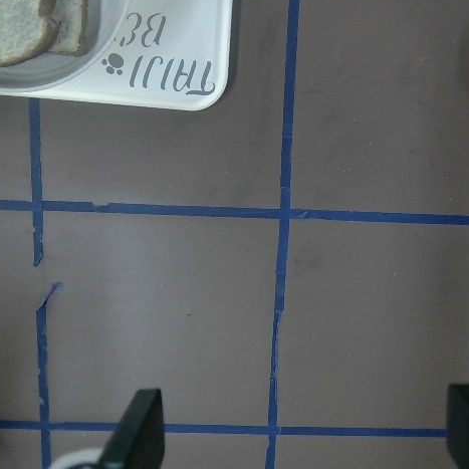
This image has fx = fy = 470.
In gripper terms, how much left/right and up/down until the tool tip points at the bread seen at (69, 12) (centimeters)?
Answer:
left: 17.1 and up: 20.6
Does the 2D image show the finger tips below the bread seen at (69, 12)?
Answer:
yes
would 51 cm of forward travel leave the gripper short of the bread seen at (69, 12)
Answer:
no
